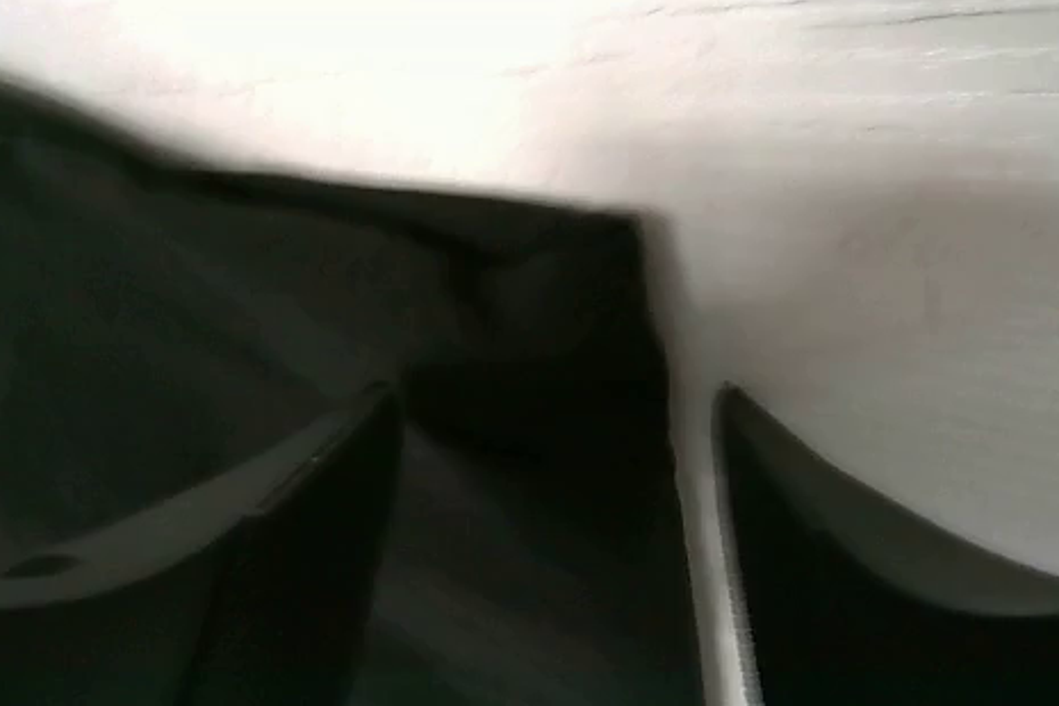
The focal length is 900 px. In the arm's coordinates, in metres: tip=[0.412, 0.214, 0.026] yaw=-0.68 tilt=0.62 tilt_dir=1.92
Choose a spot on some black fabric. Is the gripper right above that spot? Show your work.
Black fabric: at (99, 322)
Going straight down, the gripper lands at: (568, 388)
Gap right in the picture ~ -0.111 m
Gap up in the picture ~ -0.015 m (as if seen from straight overhead; perspective puts the point's pixel above the landing spot)
Picture right, in the arm's axes = (cos(yaw), sin(yaw)) = (cos(-0.68), sin(-0.68)) = (0.778, -0.629)
Picture up, in the arm's axes = (-sin(yaw), cos(yaw)) = (0.629, 0.778)
Move = gap right * picture right + gap up * picture up = -0.111 * (0.778, -0.629) + (-0.015) * (0.629, 0.778) = (-0.096, 0.058) m
New position = tip + move = (0.412, 0.214) + (-0.096, 0.058) = (0.316, 0.272) m
Length of the move = sqrt((-0.096)**2 + 0.058**2) = 0.112 m
Lined up (within 0.02 m)? 0.112 >= 0.02, so no
